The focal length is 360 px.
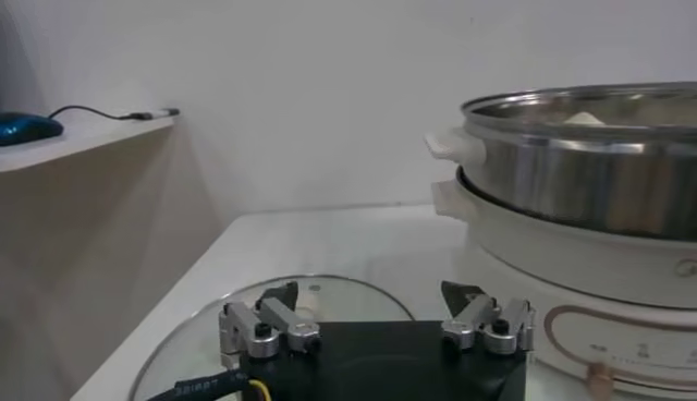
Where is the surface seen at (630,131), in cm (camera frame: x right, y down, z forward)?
(17.2, -4.5, 21.9)

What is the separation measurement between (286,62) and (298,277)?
1.240ft

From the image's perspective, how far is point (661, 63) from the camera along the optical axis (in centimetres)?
59.0

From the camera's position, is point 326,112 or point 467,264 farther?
point 326,112

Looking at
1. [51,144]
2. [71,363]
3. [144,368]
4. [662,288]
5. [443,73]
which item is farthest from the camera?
[71,363]

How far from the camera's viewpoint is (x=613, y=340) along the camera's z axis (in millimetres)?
269

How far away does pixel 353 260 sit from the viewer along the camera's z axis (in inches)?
20.91

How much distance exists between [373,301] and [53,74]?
2.375 feet

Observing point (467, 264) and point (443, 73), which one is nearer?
point (467, 264)

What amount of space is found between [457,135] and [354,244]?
288mm

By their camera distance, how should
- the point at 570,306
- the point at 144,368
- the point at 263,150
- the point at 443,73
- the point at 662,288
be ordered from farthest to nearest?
the point at 263,150, the point at 443,73, the point at 144,368, the point at 570,306, the point at 662,288

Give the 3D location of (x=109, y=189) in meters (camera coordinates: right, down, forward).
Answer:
(-0.503, -0.031, 0.736)

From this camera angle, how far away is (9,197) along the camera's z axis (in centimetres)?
75.3

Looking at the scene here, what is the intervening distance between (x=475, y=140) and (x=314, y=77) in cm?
40.1

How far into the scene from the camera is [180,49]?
633 mm

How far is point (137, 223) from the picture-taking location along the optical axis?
760mm

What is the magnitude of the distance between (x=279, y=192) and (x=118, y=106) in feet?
1.13

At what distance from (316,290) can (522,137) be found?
0.990 feet

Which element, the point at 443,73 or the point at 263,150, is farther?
the point at 263,150

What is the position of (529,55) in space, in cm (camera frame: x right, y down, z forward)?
(30.0, -25.0, 59.8)

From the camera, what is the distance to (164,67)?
0.65 meters

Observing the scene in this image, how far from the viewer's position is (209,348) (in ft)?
1.25

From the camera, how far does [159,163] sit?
711 millimetres
